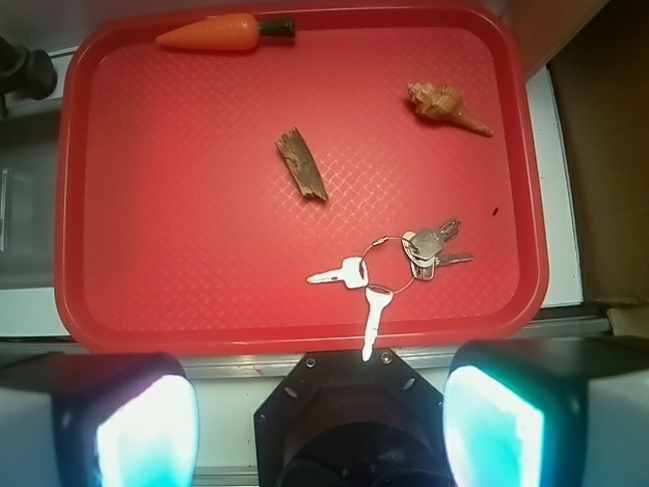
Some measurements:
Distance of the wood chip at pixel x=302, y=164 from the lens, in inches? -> 11 inches
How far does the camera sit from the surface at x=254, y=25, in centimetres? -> 30 centimetres
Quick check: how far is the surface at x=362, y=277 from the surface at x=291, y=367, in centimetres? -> 10 centimetres
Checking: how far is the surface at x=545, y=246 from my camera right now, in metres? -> 0.28 metres
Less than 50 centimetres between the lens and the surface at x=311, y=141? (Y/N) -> Y
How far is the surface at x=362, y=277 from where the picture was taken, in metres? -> 0.29 metres
